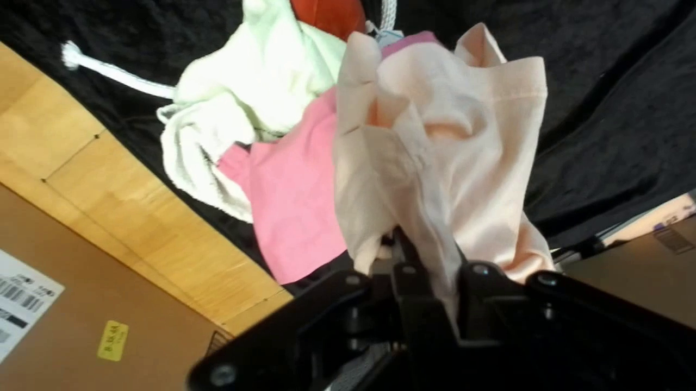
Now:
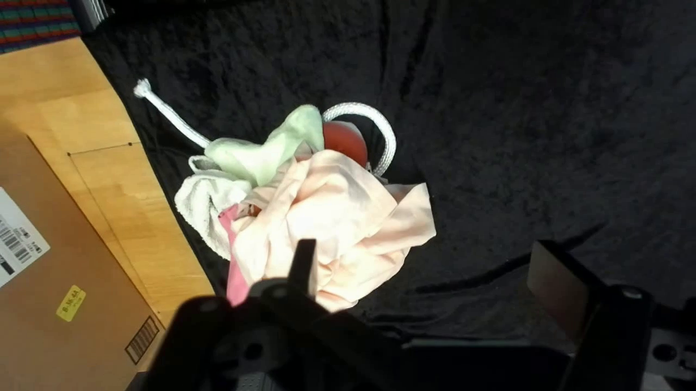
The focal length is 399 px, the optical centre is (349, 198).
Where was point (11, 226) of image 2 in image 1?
[5, 275]
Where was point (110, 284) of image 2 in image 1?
[154, 309]
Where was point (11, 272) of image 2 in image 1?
[23, 325]
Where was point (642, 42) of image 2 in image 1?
out of view
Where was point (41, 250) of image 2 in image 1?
[54, 292]
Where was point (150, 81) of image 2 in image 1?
[76, 41]
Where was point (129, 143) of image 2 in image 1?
[95, 136]
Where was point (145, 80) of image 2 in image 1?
[69, 42]
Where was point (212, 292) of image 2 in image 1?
[267, 278]
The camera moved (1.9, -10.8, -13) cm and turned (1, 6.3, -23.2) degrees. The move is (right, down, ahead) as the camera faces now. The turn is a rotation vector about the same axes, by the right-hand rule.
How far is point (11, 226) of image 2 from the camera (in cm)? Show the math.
Same point in image 1: (5, 275)
Lens distortion: small
With the camera's turn undone = (5, 275) rotated by (-1, -6.3, 23.2) degrees = (-84, 124)
Parallax in y = 124 - 226 = -102 px
Pixels from centre = 124 - 198 = -74 px
Depth = (focal length * move down - pixels from centre * move ahead) / parallax = (399 * (-10.8) - (-74) * (-13)) / (-102) = (-4309.2 - 962) / (-102) = -5271.2 / (-102) = 51.7 cm
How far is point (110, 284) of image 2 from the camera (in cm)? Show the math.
Same point in image 1: (154, 309)
Lens distortion: small
With the camera's turn undone = (154, 309) rotated by (-1, -6.3, 23.2) degrees = (64, 223)
Parallax in y = 223 - 284 = -61 px
Pixels from centre = 223 - 198 = 25 px
Depth = (focal length * move down - pixels from centre * move ahead) / parallax = (399 * (-10.8) - 25 * (-13)) / (-61) = (-4309.2 - (-325)) / (-61) = -3984.2 / (-61) = 65.3 cm
